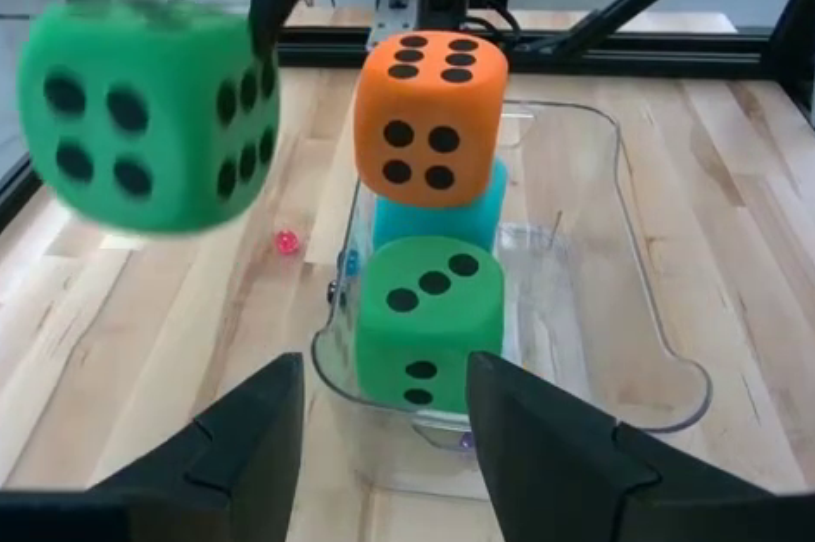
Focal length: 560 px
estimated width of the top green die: 3.7 inches
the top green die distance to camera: 7.2 inches
